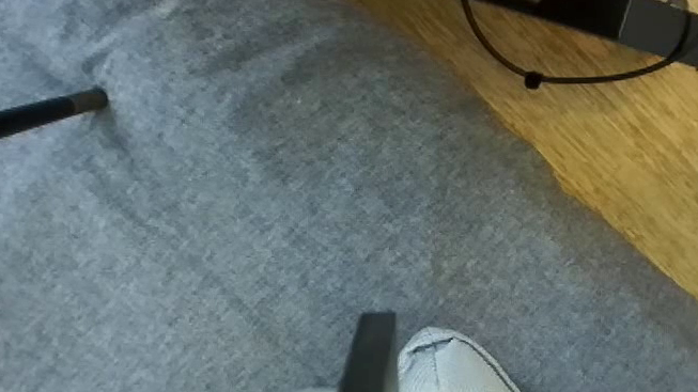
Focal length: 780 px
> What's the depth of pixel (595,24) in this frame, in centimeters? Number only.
103.3
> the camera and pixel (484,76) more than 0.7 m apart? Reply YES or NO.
YES
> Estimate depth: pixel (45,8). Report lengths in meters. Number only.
0.811
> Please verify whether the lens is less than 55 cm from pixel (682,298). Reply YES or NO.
NO
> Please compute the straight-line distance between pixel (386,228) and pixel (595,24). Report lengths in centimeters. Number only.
48.5
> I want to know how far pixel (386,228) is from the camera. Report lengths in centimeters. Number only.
74.9
